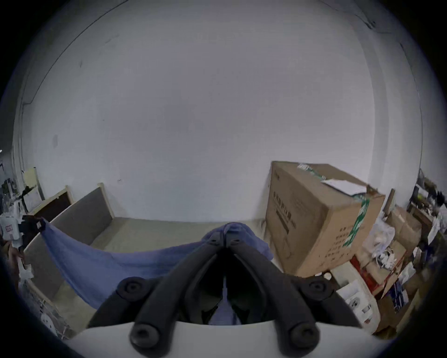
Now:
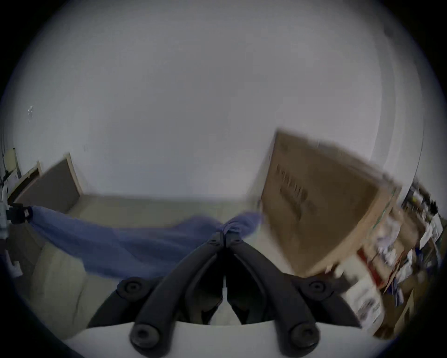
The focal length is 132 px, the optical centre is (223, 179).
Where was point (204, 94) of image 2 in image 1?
[214, 144]
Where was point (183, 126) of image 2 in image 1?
[200, 169]
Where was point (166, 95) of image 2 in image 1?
[185, 147]
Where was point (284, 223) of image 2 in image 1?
[279, 236]
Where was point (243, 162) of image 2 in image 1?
[248, 191]
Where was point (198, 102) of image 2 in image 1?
[209, 151]
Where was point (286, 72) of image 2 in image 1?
[274, 114]
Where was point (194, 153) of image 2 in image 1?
[210, 187]
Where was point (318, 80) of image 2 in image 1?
[304, 113]
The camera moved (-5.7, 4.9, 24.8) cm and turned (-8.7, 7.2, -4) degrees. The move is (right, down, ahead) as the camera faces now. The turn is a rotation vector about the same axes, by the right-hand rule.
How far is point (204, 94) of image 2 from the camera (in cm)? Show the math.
In image 1: (214, 144)
Lens distortion: too large to triangulate
Depth by eye ~ 56.2 cm
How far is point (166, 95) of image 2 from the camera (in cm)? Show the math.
In image 1: (185, 147)
Lens distortion: too large to triangulate
Depth by eye ~ 53.2 cm
